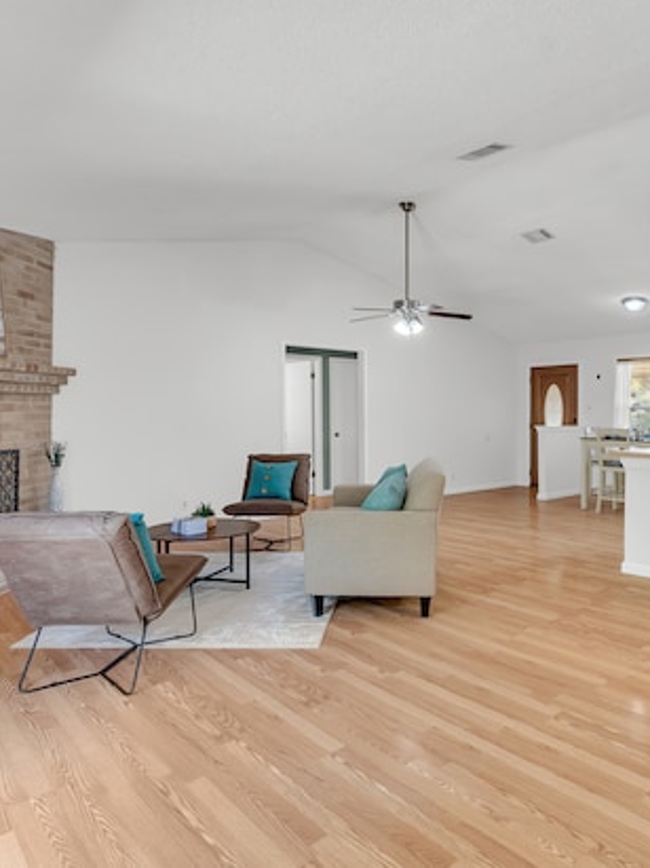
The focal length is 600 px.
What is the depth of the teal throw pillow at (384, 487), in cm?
368.8
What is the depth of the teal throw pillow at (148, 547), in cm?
314.0
